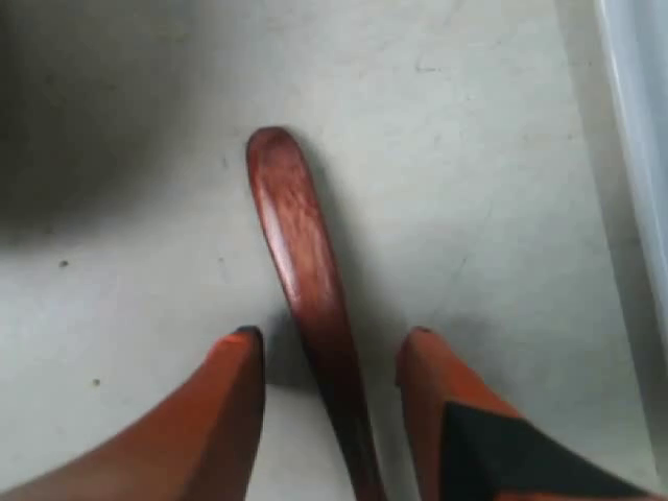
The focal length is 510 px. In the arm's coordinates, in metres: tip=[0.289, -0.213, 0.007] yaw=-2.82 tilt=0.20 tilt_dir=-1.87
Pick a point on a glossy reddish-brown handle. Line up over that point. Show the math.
Glossy reddish-brown handle: at (282, 185)
Spot straight below the gripper: (339, 364)
Error right in the picture ~ -0.013 m
Error up in the picture ~ 0.041 m
Picture right, in the arm's axes = (cos(yaw), sin(yaw)) = (cos(-2.82), sin(-2.82)) = (-0.949, -0.316)
Picture up, in the arm's axes = (-sin(yaw), cos(yaw)) = (0.316, -0.949)
Move = error right * picture right + error up * picture up = -0.013 * (-0.949, -0.316) + 0.041 * (0.316, -0.949) = (0.025, -0.035) m
Goal = tip + move = (0.289, -0.213) + (0.025, -0.035) = (0.314, -0.248) m
Distance to move = sqrt(0.025**2 + (-0.035)**2) = 0.043 m
Lined up before the move (within 0.02 m)? 0.043 >= 0.02, so no
